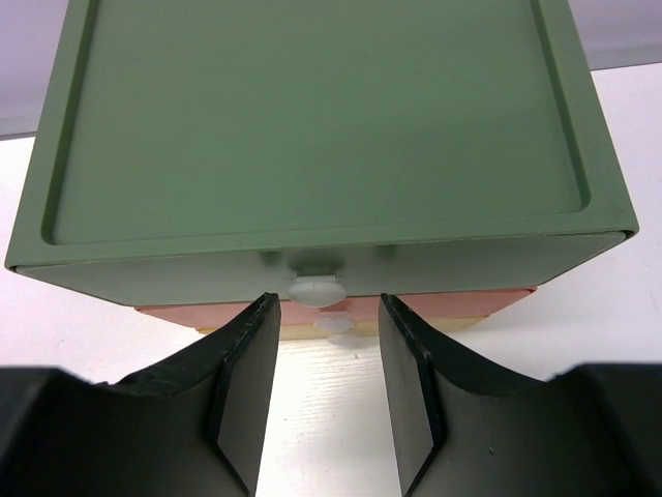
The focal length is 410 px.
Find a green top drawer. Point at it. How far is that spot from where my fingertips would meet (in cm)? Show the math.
Where the fingertips would meet: pixel (327, 304), depth ≈ 14.9 cm
Green top drawer: pixel (233, 147), depth ≈ 13.3 cm
Ahead = object depth − fingertip depth = 13.3 − 14.9 = -1.6 cm
Right of the fingertips ≈ -3.1 cm
Down from the fingertips ≈ -5.3 cm
Straight-line distance = √(ahead² + right² + down²) = √((-1.6)² + (-3.1)² + (-5.3)²) = 6.3 cm
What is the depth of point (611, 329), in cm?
30.7
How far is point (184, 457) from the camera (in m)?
0.062
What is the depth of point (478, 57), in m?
0.134
